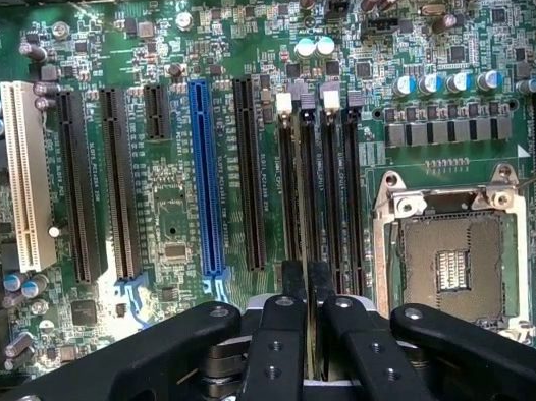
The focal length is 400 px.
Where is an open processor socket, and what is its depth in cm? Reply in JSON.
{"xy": [451, 259], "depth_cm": 19.8}
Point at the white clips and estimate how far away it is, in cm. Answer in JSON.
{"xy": [284, 101], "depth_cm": 17.6}
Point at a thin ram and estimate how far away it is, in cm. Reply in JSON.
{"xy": [302, 198], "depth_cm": 19.3}
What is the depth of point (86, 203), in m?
0.189
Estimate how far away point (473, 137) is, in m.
0.190
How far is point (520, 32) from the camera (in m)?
0.194
